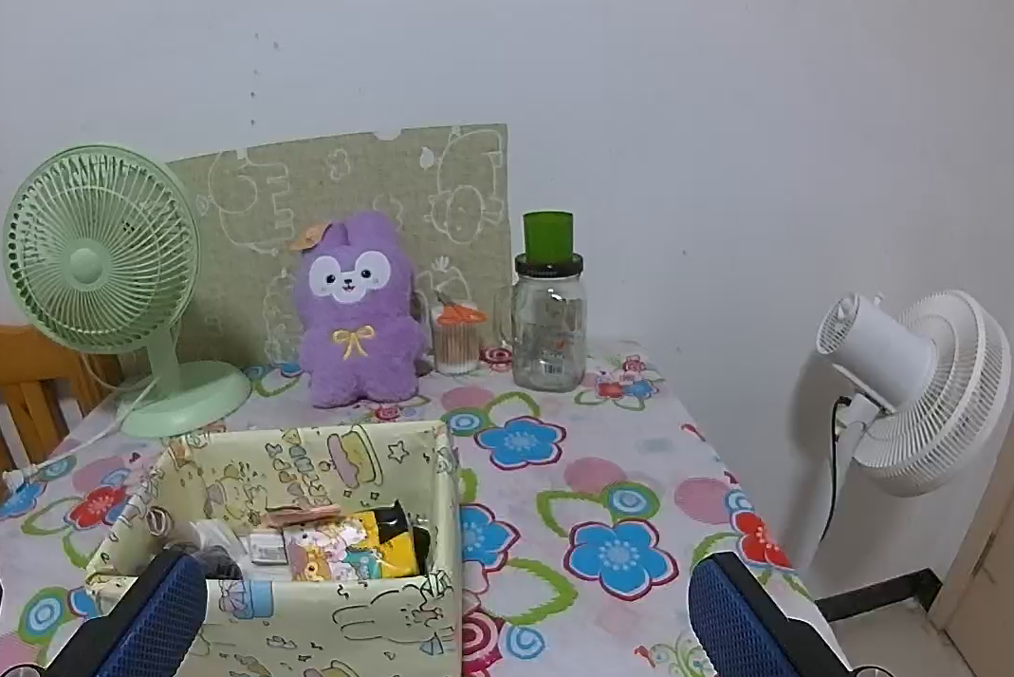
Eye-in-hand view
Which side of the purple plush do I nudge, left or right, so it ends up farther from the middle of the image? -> Right
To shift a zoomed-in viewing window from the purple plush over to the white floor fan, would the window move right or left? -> Right
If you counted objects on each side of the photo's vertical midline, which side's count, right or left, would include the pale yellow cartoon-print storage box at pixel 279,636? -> Left
